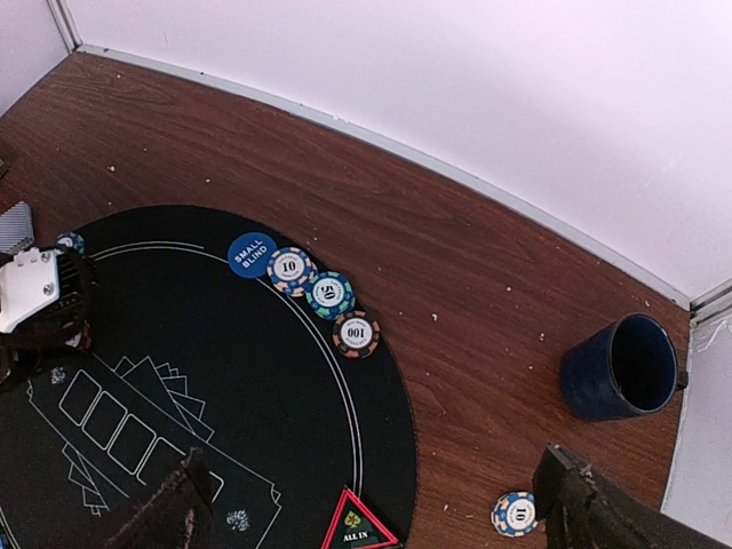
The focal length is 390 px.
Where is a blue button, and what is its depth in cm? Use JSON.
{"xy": [249, 252], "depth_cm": 35.6}
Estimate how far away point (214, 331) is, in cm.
32.2
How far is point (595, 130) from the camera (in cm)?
32.3
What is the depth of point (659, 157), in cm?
30.3
